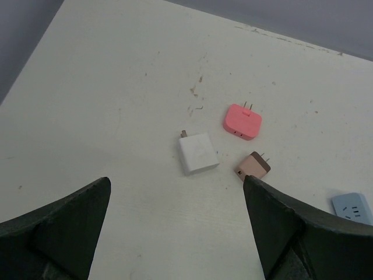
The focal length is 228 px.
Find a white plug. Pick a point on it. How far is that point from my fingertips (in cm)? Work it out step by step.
Where the fingertips would meet: pixel (177, 179), depth ≈ 14.8 cm
White plug: pixel (198, 153), depth ≈ 35.4 cm
Ahead = object depth − fingertip depth = 35.4 − 14.8 = 20.6 cm
Right of the fingertips ≈ 2.1 cm
Down from the fingertips ≈ -0.7 cm
Total distance = √(ahead² + right² + down²) = √(20.6² + 2.1² + (-0.7)²) = 20.7 cm
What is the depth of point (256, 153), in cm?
38.2
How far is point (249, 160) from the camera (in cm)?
37.4
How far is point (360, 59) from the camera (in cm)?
57.7
